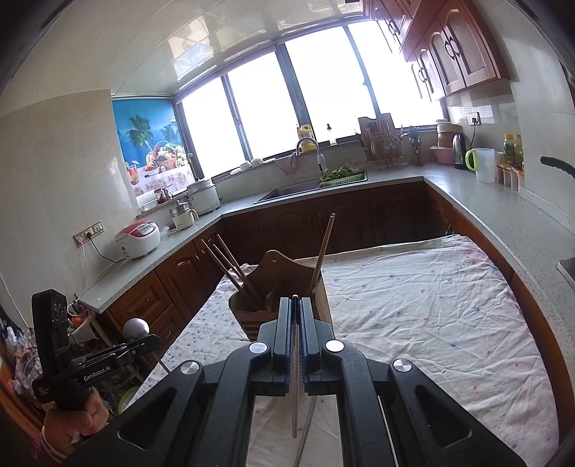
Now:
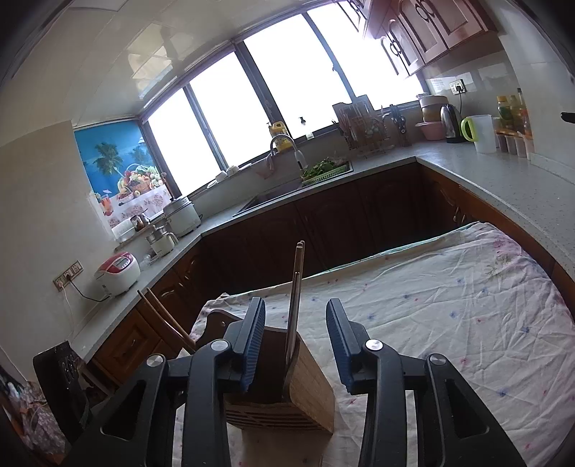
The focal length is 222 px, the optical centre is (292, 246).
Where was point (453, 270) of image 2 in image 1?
[429, 264]
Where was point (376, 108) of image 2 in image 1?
[396, 126]
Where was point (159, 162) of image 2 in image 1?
[187, 143]
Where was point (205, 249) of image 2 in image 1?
[222, 229]
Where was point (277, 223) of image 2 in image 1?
[293, 215]
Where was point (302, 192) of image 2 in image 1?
[319, 192]
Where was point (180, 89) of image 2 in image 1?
[218, 78]
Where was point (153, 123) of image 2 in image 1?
[186, 105]
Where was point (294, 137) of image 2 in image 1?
[318, 140]
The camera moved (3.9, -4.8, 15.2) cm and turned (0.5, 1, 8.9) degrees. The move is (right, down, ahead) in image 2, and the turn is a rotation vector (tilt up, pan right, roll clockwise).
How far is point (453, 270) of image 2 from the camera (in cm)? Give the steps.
Match in image 1: (429, 264)
Lens distortion: too large to triangulate
Depth ≈ 32.7 cm
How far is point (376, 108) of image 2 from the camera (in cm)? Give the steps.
Match in image 1: (396, 126)
Lens distortion: too large to triangulate
Depth ≈ 131.2 cm
